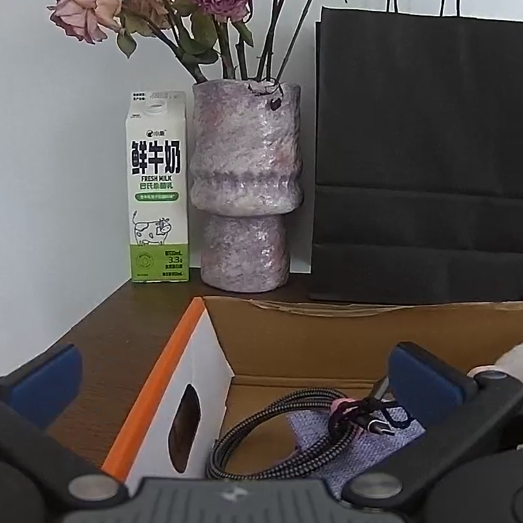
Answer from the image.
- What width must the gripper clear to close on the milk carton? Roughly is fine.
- Approximately 70 mm
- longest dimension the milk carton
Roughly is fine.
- Approximately 233 mm
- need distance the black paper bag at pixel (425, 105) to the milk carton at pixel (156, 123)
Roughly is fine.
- Approximately 309 mm
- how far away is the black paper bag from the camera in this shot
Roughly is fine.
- Approximately 486 mm
